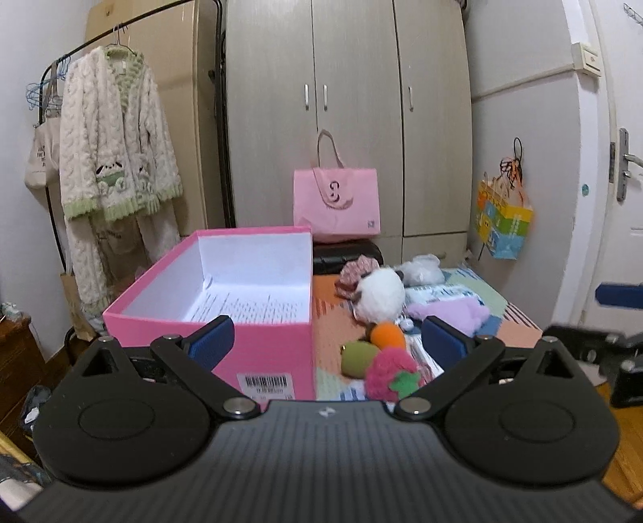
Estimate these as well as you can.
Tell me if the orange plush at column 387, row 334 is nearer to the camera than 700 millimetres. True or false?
true
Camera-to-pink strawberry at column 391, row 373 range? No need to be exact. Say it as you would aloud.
two hundred sixty millimetres
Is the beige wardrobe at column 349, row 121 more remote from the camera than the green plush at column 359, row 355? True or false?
true
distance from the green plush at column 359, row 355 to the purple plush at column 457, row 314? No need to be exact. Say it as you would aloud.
one hundred fifty-four millimetres
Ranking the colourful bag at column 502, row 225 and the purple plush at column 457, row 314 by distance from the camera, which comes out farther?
the colourful bag
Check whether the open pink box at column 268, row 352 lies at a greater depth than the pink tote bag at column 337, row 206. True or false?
false
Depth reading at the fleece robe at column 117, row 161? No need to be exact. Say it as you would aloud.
eight hundred thirteen millimetres
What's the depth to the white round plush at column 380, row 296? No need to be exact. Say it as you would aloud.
three hundred ninety millimetres
